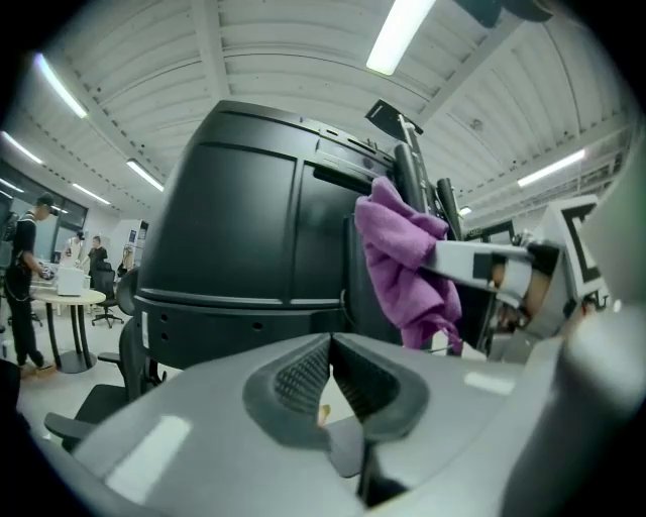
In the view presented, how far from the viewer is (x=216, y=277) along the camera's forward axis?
0.743 ft

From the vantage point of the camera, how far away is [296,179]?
316 millimetres

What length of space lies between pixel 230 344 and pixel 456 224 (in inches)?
24.13

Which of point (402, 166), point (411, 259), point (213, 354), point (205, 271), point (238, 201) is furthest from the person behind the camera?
point (402, 166)

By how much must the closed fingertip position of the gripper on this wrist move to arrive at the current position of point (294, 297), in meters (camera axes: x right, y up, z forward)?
(-0.068, -0.019, 0.165)

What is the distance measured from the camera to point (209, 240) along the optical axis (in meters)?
0.230

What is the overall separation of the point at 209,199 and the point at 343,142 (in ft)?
0.963

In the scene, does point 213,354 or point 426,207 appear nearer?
point 213,354

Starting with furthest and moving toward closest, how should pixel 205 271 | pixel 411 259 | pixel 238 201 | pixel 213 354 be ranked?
pixel 238 201 > pixel 205 271 > pixel 213 354 > pixel 411 259

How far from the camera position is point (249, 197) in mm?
271

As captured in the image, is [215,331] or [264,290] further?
[264,290]

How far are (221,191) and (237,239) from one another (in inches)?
4.19

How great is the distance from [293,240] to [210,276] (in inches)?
6.41

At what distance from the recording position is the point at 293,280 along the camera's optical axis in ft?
0.919

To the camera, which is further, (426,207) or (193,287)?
(426,207)

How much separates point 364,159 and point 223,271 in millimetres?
361

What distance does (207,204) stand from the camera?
0.235 m

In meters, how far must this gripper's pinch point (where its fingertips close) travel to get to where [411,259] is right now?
0.080

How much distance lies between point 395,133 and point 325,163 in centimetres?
58.4

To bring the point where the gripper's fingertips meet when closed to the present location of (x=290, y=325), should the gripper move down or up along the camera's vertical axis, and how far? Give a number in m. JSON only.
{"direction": "down", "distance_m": 0.058}

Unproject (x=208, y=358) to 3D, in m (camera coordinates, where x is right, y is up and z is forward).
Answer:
(-0.186, -0.159, 0.179)

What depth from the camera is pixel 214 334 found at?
0.191 meters

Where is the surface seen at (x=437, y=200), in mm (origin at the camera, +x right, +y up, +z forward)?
(342, 179, 395)

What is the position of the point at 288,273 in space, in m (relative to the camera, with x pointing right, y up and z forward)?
(-0.071, -0.028, 0.279)

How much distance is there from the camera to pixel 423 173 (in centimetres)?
30.7

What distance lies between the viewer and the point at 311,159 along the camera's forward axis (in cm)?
34.2

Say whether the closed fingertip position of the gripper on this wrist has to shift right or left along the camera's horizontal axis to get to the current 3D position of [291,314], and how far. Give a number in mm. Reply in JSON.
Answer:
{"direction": "left", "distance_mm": 67}
